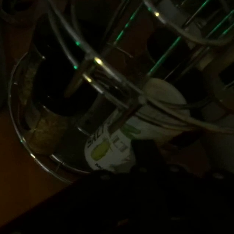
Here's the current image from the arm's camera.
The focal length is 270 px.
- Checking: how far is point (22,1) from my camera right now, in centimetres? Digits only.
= 29.7
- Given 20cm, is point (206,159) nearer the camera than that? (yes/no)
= No
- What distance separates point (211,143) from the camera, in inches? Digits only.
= 15.0
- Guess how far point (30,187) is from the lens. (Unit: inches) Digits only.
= 9.6
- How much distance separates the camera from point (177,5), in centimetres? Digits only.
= 21.6
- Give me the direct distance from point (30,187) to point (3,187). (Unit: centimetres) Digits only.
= 2.3
